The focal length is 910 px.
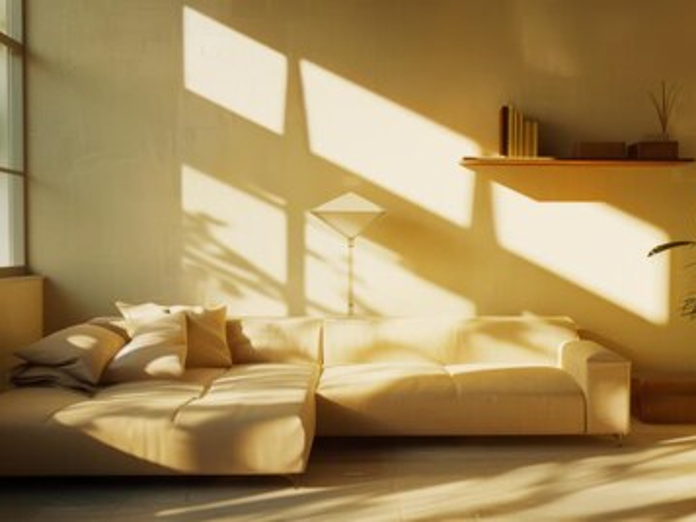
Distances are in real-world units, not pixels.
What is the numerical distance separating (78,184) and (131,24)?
3.67ft

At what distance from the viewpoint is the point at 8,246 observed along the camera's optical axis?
6103 mm

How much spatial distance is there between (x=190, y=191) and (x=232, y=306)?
82 cm

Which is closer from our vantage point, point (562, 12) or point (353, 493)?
point (353, 493)

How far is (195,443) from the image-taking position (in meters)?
4.19

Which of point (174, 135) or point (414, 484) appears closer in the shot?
point (414, 484)

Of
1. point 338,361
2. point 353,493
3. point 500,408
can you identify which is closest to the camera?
point 353,493

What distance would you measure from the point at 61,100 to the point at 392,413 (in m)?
3.12

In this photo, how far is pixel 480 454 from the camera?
4.84 metres

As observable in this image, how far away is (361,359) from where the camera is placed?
5781 mm

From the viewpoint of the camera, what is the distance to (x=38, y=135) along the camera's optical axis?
619 centimetres

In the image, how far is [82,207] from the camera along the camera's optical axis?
6.21 m

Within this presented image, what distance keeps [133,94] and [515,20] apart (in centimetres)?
262

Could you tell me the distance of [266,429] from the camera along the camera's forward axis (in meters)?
4.21

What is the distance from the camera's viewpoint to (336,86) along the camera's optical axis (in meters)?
6.14

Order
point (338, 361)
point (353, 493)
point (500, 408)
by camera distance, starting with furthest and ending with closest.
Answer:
point (338, 361) → point (500, 408) → point (353, 493)

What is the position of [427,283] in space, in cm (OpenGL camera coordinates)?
(55, -15, -616)

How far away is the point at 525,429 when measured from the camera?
493 centimetres

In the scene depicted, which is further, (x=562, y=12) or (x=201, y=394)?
(x=562, y=12)

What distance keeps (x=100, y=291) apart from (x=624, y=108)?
12.3 feet

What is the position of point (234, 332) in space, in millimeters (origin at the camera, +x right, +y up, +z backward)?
(-711, -450, -5826)

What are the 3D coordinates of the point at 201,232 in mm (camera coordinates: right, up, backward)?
(-976, 190, -6204)

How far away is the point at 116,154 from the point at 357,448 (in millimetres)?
2637
